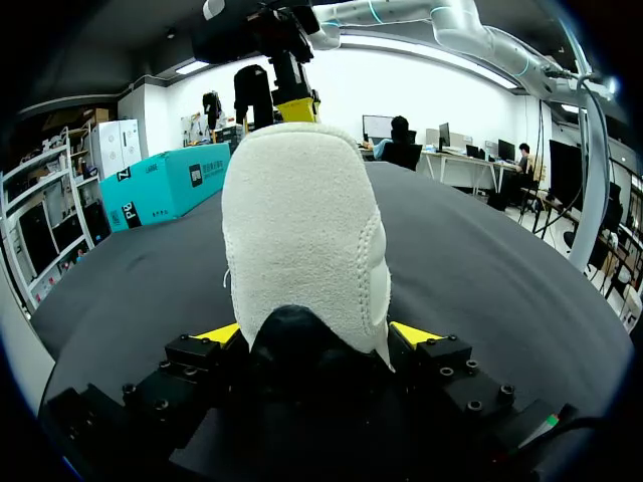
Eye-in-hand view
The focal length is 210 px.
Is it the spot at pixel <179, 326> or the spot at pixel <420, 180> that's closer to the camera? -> spot at pixel <179, 326>
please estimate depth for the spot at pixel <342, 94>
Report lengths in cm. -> 258.3
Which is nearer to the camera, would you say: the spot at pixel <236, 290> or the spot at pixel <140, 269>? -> spot at pixel <236, 290>
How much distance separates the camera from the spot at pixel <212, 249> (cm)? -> 25.3
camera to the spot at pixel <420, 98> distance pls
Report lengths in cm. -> 259.4
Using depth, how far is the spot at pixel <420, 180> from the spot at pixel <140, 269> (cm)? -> 69.8
